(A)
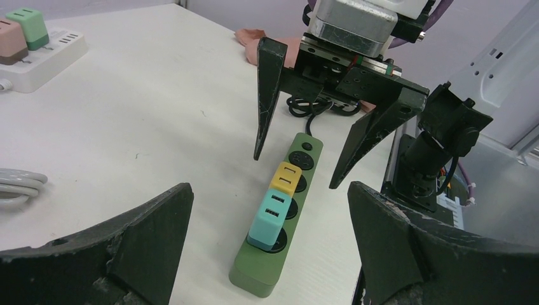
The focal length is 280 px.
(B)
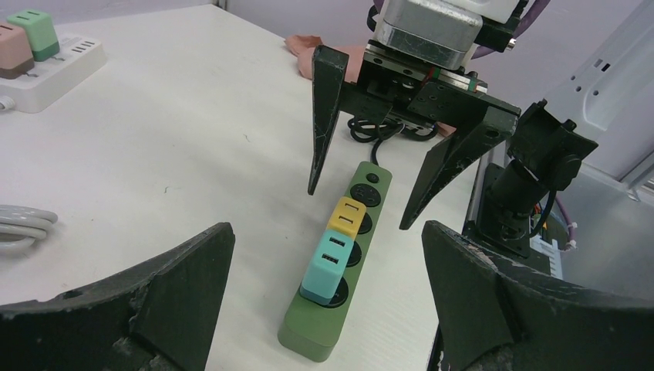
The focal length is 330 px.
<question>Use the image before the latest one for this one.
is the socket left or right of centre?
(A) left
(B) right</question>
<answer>A</answer>
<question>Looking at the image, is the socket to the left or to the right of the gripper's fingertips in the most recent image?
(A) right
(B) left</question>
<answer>B</answer>
